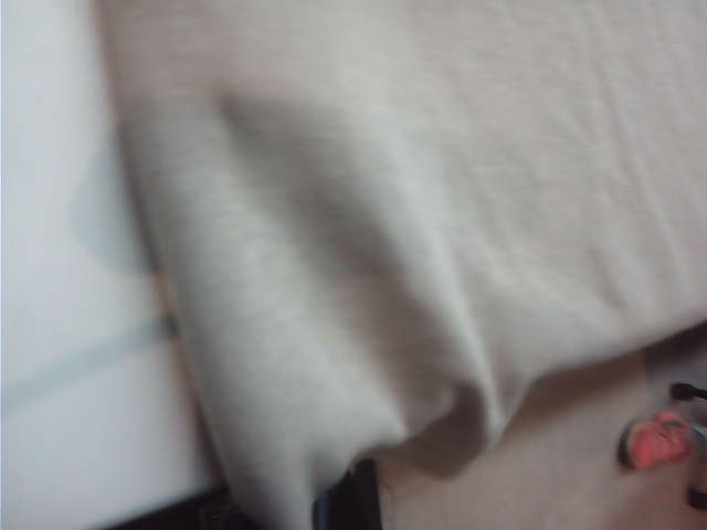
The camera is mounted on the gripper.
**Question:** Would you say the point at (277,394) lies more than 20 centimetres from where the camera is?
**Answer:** no

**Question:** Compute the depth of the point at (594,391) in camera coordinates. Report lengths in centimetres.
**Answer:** The point at (594,391) sits about 136.2 centimetres away.

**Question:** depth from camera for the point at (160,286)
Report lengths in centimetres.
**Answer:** Estimated at 8.3 centimetres.

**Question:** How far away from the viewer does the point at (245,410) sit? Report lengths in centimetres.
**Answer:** The camera is 8.4 centimetres from the point at (245,410).

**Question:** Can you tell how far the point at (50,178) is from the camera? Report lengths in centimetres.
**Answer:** 7.6 centimetres from the camera.

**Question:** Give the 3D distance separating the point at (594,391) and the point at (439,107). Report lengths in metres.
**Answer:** I get 1.435 metres.

